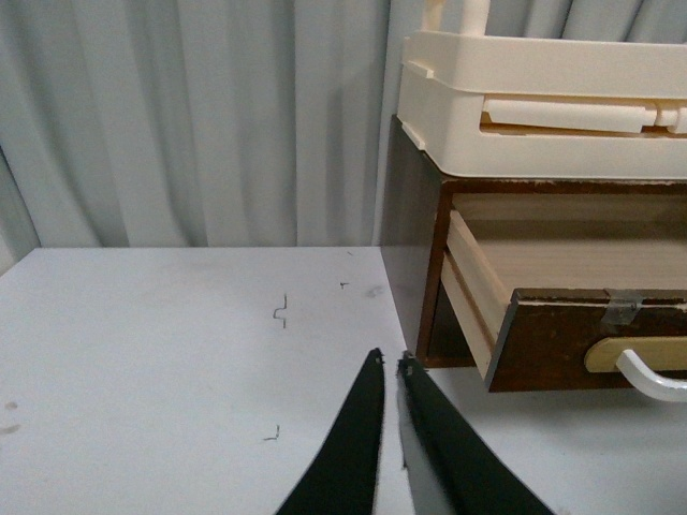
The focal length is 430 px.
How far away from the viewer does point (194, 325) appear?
0.529 meters

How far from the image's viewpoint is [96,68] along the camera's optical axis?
528 mm

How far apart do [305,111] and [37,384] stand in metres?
0.449

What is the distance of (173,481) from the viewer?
1.163 feet

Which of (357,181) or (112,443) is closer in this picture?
(112,443)

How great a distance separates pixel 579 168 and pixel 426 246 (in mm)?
144

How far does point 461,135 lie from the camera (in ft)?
1.149

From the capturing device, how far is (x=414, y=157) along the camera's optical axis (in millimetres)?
453

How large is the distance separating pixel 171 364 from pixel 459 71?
40.9 centimetres

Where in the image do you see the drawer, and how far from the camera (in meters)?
(547,343), 0.258 meters

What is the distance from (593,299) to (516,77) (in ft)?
0.612

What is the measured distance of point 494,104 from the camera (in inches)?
13.38

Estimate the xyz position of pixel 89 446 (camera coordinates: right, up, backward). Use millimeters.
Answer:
(-227, -164, -380)

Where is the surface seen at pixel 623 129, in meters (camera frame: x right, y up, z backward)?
(0.232, 0.112, -0.352)

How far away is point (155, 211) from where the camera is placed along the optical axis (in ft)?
2.101

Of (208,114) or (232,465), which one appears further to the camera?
(208,114)

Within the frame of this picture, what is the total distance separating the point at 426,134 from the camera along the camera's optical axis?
1.373 ft

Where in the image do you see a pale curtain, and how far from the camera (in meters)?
(193, 118), 0.574 meters

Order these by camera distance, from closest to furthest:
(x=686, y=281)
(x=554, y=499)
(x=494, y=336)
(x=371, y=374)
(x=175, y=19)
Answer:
(x=371, y=374) < (x=494, y=336) < (x=554, y=499) < (x=686, y=281) < (x=175, y=19)
